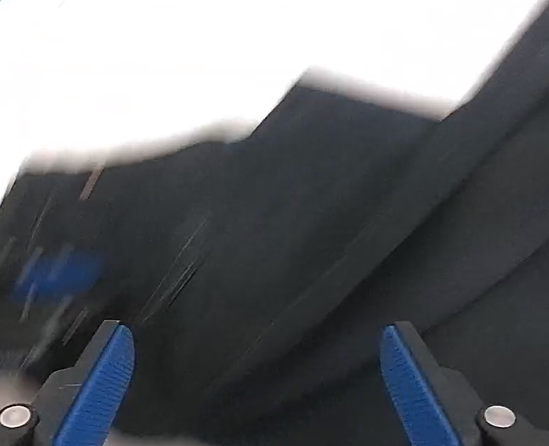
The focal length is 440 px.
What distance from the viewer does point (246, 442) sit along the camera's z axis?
20.2 centimetres

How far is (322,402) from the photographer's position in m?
0.20

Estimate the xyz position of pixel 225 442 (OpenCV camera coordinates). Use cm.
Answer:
(-2.5, 11.3, 20.6)

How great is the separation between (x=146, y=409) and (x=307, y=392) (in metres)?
0.09

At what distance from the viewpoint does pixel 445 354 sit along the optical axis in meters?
0.19

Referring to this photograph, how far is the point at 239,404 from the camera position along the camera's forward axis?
20.8 centimetres

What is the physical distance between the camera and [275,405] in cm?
20.3

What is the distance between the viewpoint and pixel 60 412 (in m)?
0.07

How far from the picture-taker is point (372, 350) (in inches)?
7.88

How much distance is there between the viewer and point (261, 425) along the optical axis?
0.20 m

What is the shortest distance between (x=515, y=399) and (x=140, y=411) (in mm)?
195

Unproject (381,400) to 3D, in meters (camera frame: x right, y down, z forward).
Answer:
(0.051, 0.084, 0.191)

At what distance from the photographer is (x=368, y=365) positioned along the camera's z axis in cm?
19.9

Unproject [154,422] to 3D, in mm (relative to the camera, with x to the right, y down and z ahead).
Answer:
(-66, 110, 219)
